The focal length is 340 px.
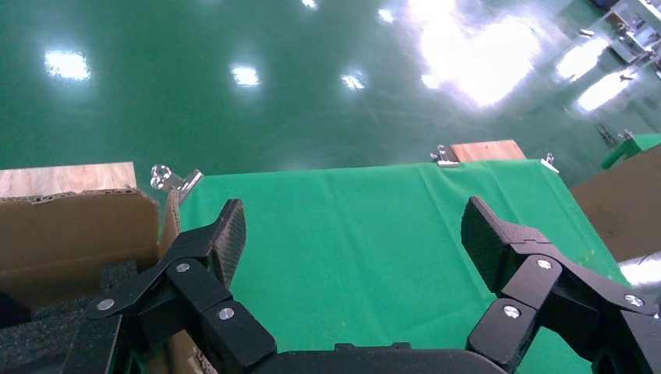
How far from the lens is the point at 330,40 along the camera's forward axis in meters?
1.964

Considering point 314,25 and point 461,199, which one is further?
point 314,25

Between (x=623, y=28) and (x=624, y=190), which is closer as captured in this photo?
(x=624, y=190)

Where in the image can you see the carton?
[71, 234]

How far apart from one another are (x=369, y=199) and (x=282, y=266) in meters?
0.238

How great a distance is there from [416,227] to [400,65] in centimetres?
174.3

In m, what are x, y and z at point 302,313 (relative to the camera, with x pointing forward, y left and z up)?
(0.521, 0.044, -0.188)

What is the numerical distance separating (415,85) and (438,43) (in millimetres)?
625

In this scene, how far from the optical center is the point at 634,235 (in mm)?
1476

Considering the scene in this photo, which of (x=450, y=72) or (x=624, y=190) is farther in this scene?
(x=450, y=72)

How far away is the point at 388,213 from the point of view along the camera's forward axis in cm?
70.0

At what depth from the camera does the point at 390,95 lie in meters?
2.010

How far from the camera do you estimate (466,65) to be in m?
2.601

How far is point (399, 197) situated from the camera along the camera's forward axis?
0.736 metres

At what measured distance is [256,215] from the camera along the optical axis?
566mm

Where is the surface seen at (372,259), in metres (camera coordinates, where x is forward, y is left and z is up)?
(0.632, -0.078, -0.127)

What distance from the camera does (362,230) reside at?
25.64 inches

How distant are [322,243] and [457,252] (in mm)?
320
